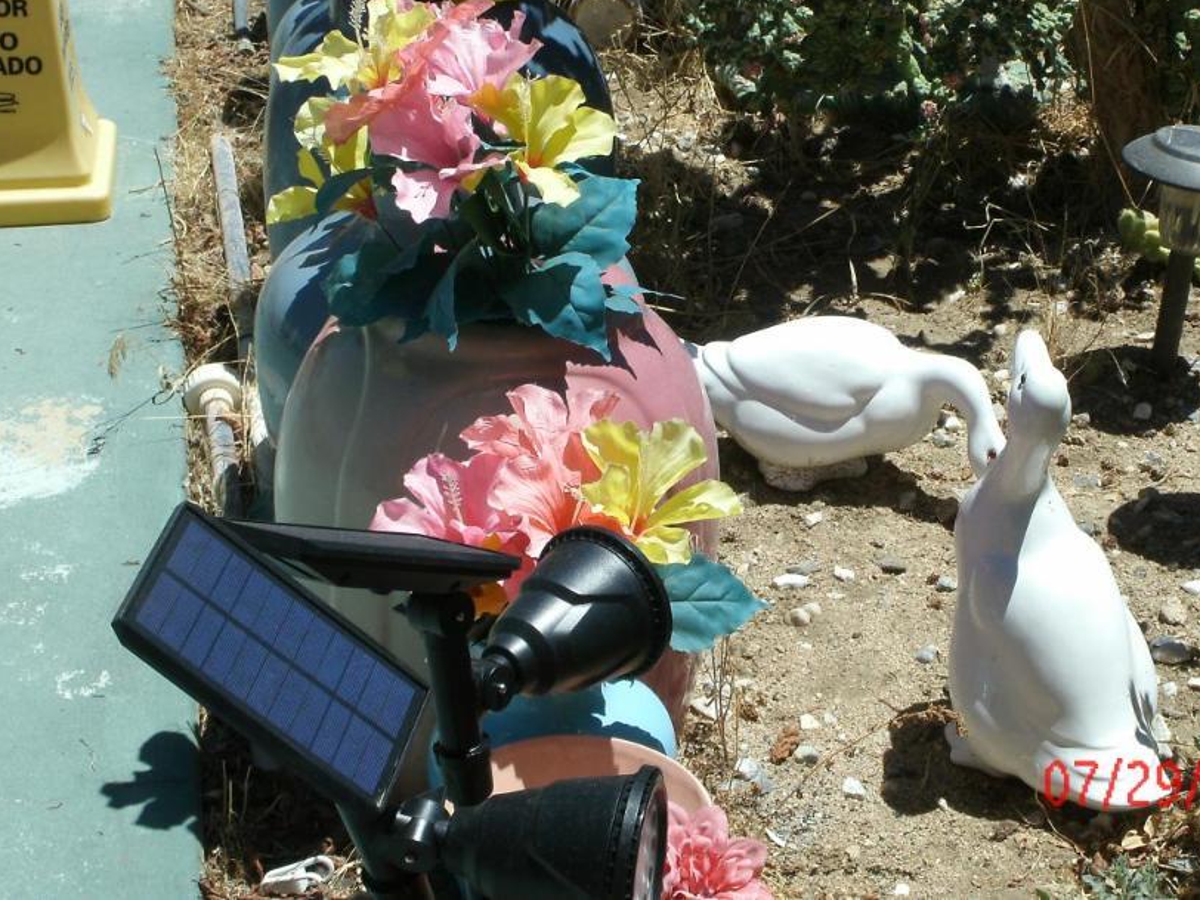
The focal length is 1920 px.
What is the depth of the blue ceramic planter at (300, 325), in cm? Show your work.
Endpoints: (354, 216), (268, 431)
Actual size ≈ 37.0 cm
Apparent size = √((354 − 268)² + (431 − 216)²) = 232 px
Depth = focal length × actual size ÷ apparent size = 1920 × 37.0 ÷ 232 = 306.2 cm
